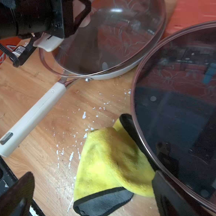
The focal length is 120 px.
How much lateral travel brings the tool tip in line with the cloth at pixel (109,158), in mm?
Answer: Right: 24 millimetres.
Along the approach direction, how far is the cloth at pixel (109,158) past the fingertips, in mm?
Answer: About 86 millimetres.
